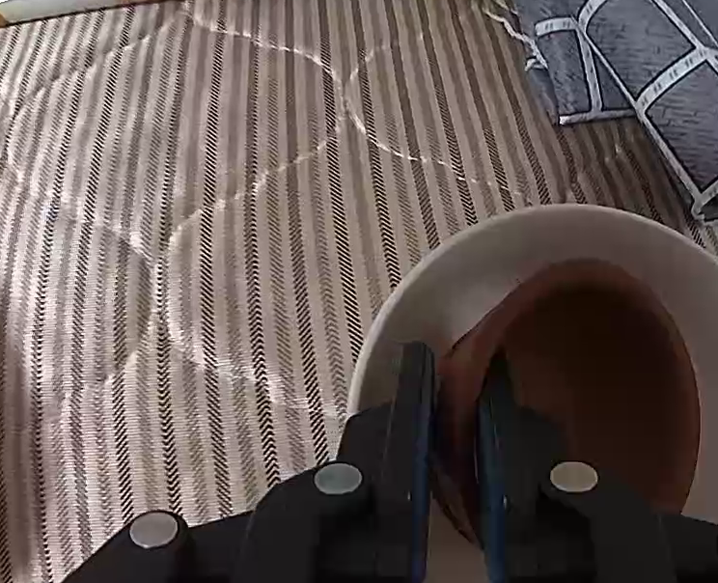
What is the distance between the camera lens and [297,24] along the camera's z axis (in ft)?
0.82

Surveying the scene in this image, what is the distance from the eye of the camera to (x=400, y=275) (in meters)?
0.20

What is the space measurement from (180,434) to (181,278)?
53 millimetres

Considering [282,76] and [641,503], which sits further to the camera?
[282,76]

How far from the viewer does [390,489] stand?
0.08 m

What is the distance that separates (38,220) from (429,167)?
0.15 m

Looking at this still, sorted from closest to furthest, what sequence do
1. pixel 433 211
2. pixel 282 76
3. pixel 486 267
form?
pixel 486 267
pixel 433 211
pixel 282 76

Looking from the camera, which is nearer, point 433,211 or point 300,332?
point 300,332

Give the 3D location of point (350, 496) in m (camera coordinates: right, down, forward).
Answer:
(-0.002, 0.029, 0.081)

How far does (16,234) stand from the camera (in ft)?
0.66

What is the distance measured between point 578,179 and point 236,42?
0.524ft

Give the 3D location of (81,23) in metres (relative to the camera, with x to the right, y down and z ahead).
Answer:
(-0.140, -0.123, 0.246)

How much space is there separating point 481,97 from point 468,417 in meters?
0.17

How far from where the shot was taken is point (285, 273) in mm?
201

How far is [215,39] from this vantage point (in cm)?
24.4

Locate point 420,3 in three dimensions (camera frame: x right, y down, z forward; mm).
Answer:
(27, -137, 260)

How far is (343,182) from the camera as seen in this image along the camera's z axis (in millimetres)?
218

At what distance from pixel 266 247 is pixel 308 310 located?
0.03m

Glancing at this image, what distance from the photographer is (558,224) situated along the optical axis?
14.8 centimetres

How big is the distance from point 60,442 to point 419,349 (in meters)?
0.13

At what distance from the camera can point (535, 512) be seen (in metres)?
0.08

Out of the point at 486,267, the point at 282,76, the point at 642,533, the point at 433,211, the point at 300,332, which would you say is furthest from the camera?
the point at 282,76
